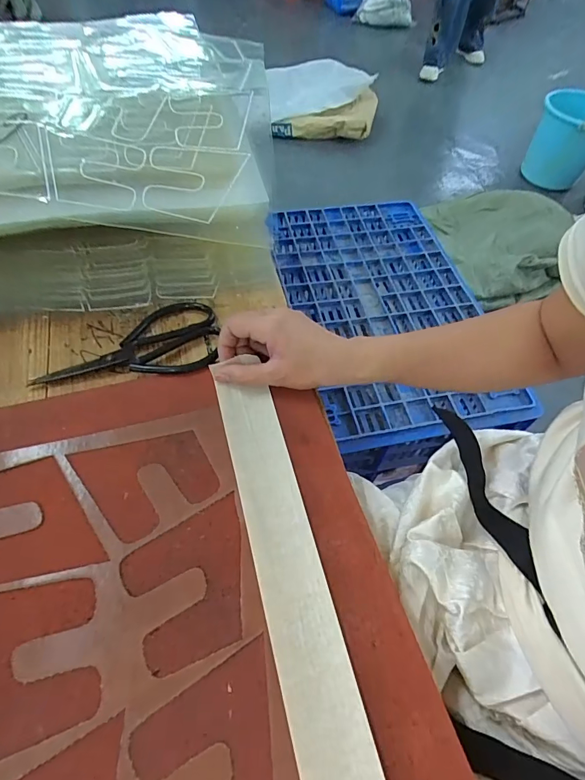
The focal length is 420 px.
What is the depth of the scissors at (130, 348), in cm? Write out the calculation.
Opposite edges: (33, 379), (210, 365)
Actual size across the line of sight ≈ 18.3 cm
Size in the image = sqrt((210 - 33)^2 + (379 - 365)^2) = 178 px
Depth = focal length * actual size / size in the image = 420 * 18.3 / 178 = 43.2 cm
